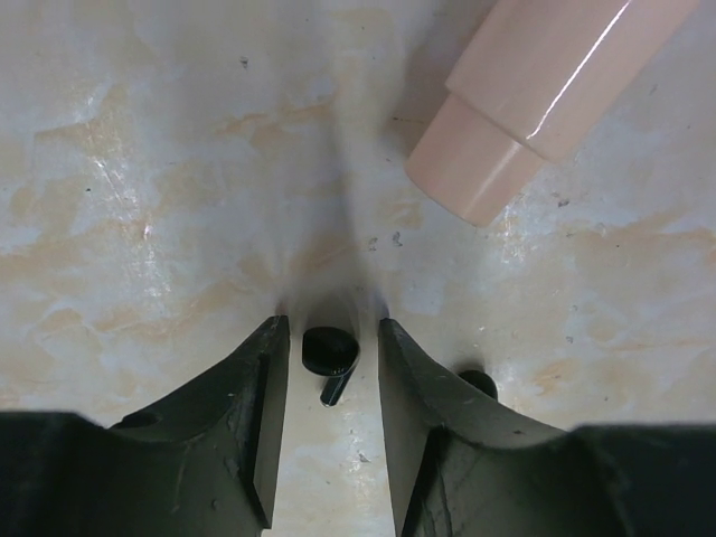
Input: How far is the surface at column 623, row 314 from me, looking through this camera?
(A) 15.4 cm
(B) 23.5 cm
Output: (A)
Input: is the surface at column 619, row 516 closer than 5 cm to the camera
(A) No
(B) Yes
Output: (B)
Input: If I'm looking through this camera, how far away is the surface at column 359, row 44?
(A) 20.5 cm
(B) 11.5 cm
Output: (B)
Input: I want to know how far the surface at column 544, row 258 is from the camera.
(A) 47.8 cm
(B) 87.1 cm
(C) 26.2 cm
(D) 14.4 cm
Output: (D)
